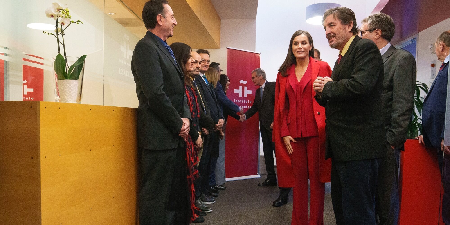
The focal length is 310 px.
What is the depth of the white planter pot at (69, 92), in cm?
156.2
